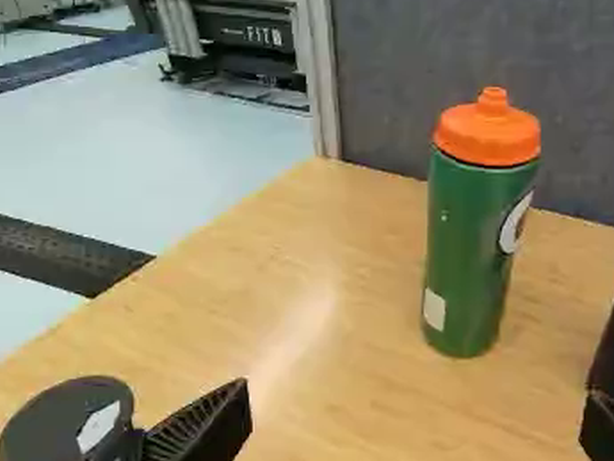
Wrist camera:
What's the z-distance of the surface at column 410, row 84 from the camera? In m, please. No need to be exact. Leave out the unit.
0.62
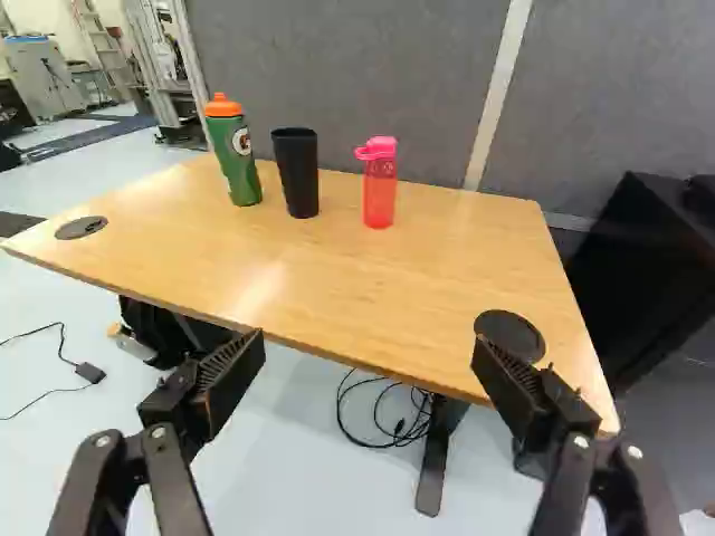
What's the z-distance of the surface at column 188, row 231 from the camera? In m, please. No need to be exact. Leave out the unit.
0.56
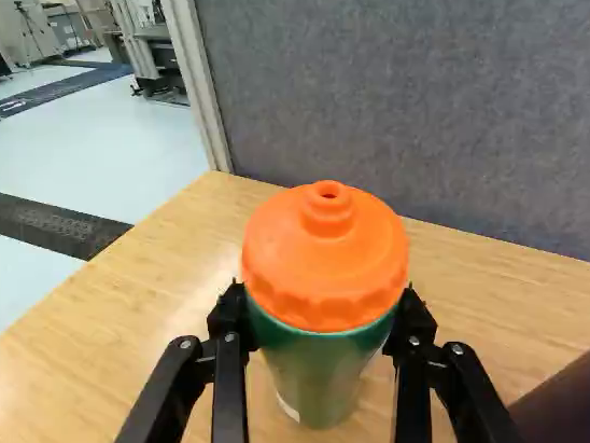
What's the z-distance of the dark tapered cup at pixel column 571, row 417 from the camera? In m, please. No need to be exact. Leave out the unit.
0.10
